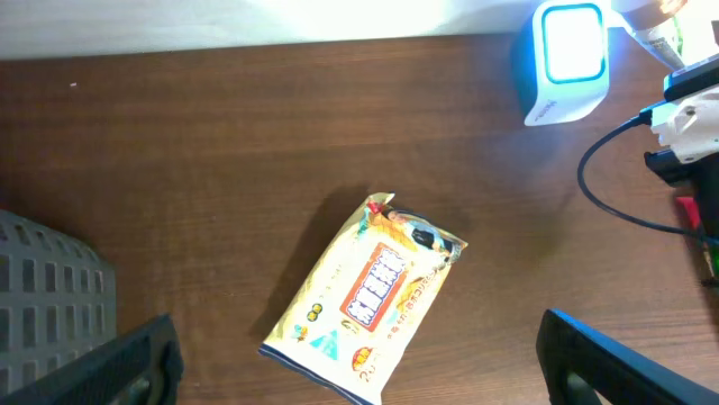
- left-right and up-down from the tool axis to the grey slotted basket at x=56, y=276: 26 centimetres to the left, then 12 centimetres down
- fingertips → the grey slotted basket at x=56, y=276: 33 centimetres
